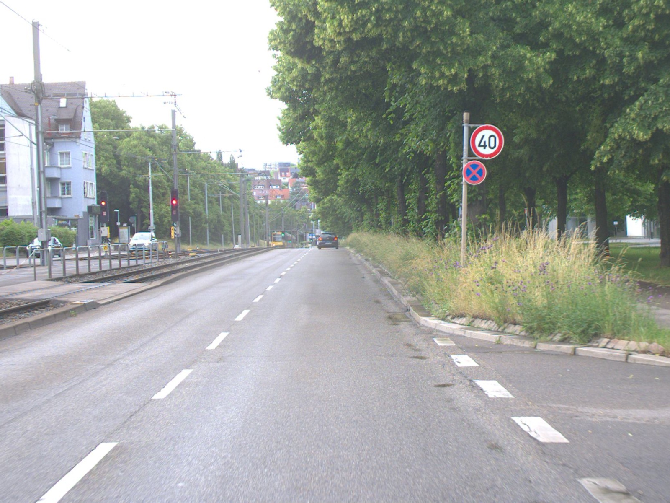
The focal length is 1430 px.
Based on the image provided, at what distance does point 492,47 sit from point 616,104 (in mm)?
6776

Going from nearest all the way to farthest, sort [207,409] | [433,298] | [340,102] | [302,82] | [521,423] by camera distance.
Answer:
[521,423]
[207,409]
[433,298]
[302,82]
[340,102]

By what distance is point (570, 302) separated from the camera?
1874cm

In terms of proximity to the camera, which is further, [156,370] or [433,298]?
[433,298]

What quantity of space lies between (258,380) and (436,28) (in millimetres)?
14129

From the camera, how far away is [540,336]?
763 inches

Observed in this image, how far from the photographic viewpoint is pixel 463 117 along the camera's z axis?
30992mm

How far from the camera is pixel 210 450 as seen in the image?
10268 mm

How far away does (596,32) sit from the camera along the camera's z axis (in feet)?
96.9

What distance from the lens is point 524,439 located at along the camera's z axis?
35.1 feet

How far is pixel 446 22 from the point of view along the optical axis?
2738 centimetres

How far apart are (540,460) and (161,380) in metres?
6.63

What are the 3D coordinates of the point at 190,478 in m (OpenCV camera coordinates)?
(-0.91, 1.43, 9.11)

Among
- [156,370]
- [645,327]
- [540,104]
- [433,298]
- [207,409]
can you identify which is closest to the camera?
[207,409]

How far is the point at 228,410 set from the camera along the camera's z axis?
12.6 metres

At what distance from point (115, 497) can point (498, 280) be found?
13.9m

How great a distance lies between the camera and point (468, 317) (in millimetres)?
22727

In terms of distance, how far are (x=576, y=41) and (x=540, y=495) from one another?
22220 mm

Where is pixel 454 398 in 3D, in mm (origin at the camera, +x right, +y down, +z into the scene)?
(1142, 1397, 13721)

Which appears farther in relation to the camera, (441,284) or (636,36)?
(636,36)

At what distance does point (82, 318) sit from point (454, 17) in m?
8.97

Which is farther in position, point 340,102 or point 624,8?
point 340,102

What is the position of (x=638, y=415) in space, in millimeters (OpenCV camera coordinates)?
(2608, 1400, 12319)
